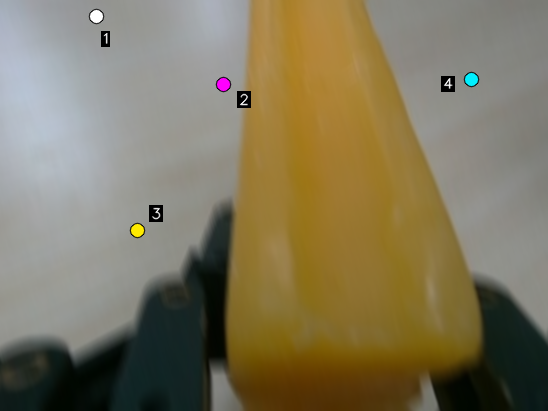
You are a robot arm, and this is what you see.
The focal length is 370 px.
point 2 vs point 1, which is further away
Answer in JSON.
{"estimate": "point 1"}
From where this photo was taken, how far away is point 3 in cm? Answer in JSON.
{"estimate_cm": 17.1}
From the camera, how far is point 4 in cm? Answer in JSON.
{"estimate_cm": 28.7}
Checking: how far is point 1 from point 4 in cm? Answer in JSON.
{"estimate_cm": 30.9}
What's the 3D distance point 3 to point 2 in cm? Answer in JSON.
{"estimate_cm": 12.7}
